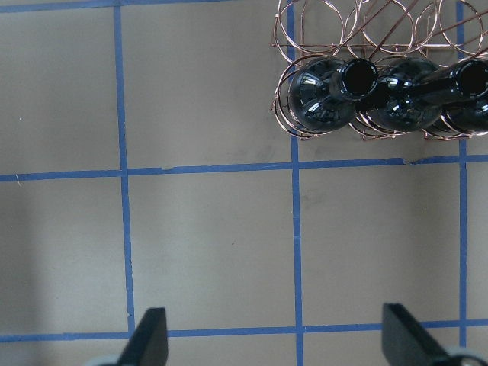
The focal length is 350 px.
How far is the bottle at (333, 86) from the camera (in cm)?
33.6
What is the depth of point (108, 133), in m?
0.507
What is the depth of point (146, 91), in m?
0.503
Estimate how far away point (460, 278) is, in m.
0.512
